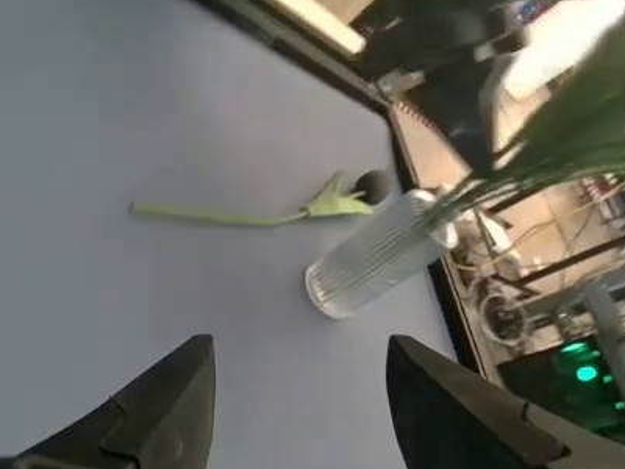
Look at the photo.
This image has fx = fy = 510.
Prompt: I want to know the distance between the gripper fingertips and the vase. I need it in m.
Response: 0.277m.

